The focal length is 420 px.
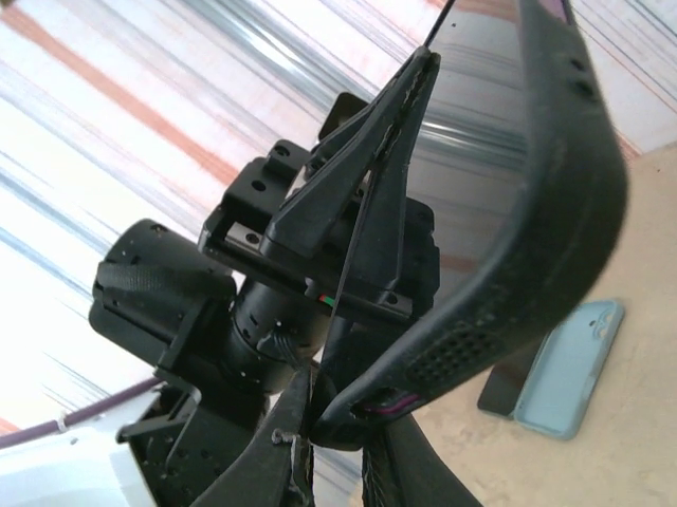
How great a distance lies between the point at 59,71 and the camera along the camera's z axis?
0.71 metres

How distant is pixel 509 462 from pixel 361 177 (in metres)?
0.40

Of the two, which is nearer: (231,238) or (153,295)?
(231,238)

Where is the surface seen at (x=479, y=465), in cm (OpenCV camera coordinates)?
(15.6, 23.2, 44.8)

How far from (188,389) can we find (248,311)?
6.3 cm

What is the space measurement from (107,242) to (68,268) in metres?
0.07

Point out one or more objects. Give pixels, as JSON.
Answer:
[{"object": "case", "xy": [561, 211]}]

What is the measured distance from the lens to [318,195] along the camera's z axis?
0.491 ft

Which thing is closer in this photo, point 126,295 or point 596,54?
point 126,295

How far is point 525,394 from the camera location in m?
0.44

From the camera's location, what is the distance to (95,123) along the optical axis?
0.71m

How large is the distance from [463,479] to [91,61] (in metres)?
0.86

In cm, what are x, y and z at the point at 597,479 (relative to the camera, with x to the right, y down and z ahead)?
(20.7, 18.1, 32.8)

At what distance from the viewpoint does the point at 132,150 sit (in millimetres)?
721

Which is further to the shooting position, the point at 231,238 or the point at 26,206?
the point at 26,206

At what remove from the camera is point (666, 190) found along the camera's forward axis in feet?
1.52

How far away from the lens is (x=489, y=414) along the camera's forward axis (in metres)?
0.48

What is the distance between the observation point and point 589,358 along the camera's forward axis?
0.40 m
